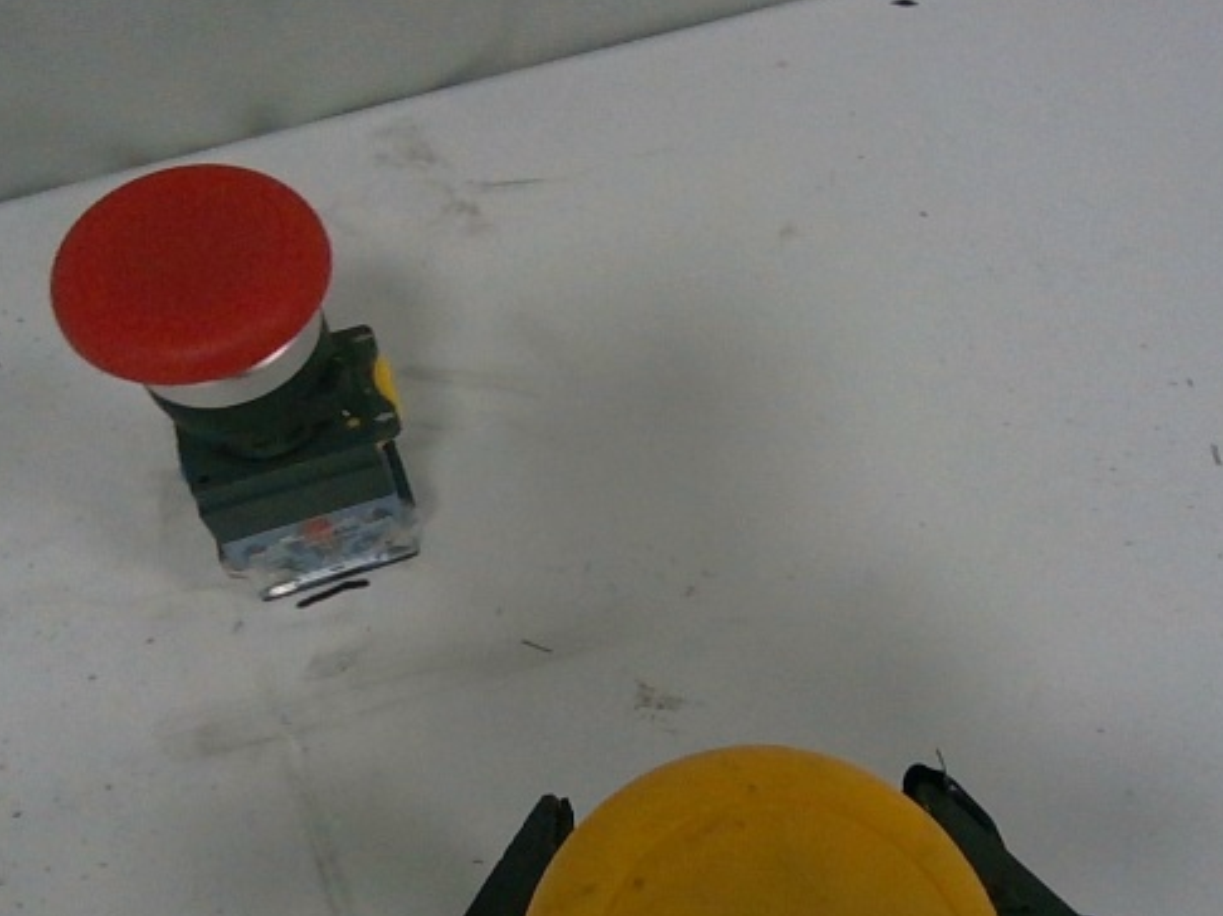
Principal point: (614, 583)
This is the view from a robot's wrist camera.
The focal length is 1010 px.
How many millimetres is the red-capped button from the camera along each axis? The axes are x right, y up, z backward; give signed x, y, z.
(-59, 44, -139)
